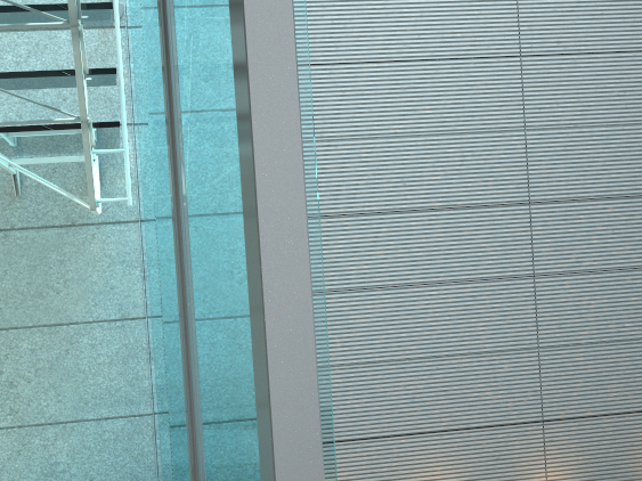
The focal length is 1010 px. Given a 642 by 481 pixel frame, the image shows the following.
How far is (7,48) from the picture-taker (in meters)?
4.07

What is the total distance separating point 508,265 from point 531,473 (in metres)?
0.90

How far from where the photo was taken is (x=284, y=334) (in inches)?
22.0

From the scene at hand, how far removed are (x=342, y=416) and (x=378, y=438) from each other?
0.61 ft

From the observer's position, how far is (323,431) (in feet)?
7.89

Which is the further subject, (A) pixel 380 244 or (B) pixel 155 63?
(A) pixel 380 244

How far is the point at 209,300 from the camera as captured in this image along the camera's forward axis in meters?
0.98

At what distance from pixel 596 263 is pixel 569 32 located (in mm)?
994

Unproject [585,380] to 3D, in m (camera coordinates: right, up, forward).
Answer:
(1.13, -0.60, 4.37)

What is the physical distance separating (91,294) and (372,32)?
5.21 ft

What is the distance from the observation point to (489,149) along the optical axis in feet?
14.1

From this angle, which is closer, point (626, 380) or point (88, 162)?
point (88, 162)

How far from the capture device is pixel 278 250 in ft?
1.83

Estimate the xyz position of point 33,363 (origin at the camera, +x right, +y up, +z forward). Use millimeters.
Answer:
(-1177, -502, 4085)

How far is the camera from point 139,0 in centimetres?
234

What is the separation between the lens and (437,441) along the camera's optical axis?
4.24 m

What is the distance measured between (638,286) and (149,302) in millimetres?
2248

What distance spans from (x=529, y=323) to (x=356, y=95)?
1.21 metres

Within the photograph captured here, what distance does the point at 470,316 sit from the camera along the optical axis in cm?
427

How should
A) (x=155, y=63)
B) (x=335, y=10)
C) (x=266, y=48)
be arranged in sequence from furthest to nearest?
(x=335, y=10)
(x=155, y=63)
(x=266, y=48)

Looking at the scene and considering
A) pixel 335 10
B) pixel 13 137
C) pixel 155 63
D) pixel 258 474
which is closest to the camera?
pixel 258 474

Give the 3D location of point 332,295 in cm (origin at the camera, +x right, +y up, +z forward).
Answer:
(5, -23, 415)

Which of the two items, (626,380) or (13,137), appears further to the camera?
(626,380)
